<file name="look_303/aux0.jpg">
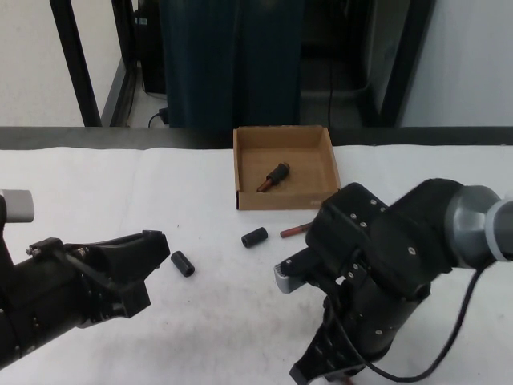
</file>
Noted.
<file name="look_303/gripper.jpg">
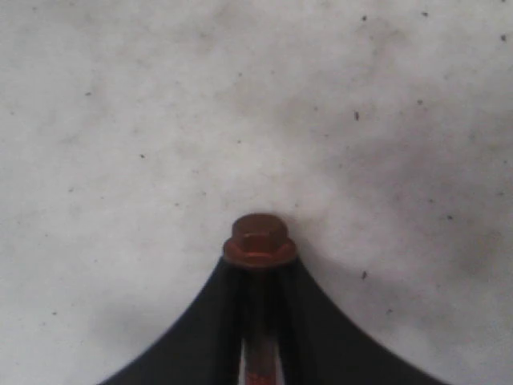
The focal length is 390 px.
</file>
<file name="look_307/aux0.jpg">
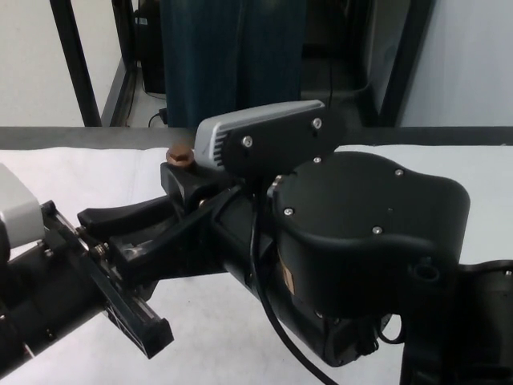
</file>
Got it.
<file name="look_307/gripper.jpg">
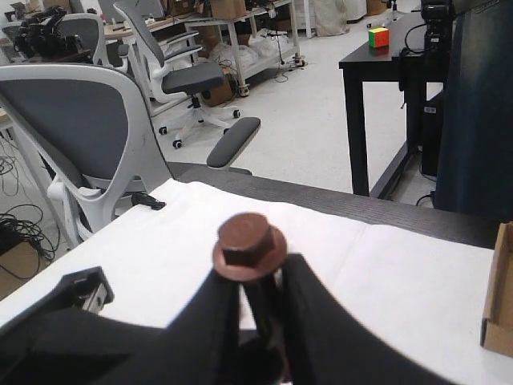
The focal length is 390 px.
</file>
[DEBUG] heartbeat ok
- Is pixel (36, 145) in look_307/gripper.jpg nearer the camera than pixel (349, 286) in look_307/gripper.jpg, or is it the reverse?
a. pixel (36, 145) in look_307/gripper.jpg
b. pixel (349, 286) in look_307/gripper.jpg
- b.
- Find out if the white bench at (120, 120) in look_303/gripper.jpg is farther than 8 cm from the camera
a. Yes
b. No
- a.
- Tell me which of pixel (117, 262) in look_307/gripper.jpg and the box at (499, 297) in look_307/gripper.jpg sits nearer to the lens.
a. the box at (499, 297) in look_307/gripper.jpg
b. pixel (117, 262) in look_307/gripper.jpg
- a.
